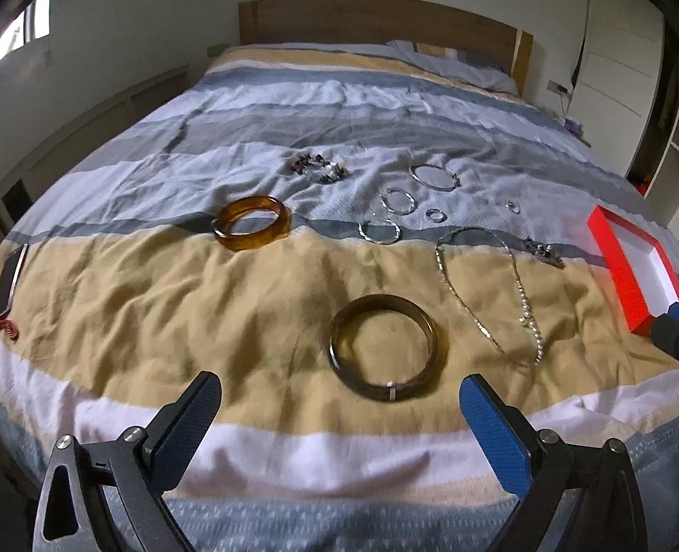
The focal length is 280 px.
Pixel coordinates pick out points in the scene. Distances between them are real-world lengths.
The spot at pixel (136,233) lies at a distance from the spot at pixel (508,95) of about 66.6 in.
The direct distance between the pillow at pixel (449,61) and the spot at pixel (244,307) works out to 66.6 in.
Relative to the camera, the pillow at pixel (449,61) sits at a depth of 45.4 in.
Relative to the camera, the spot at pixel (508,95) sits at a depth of 43.2 in.
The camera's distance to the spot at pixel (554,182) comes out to 15.5 in.
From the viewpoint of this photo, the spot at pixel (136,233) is 9.9 in away.
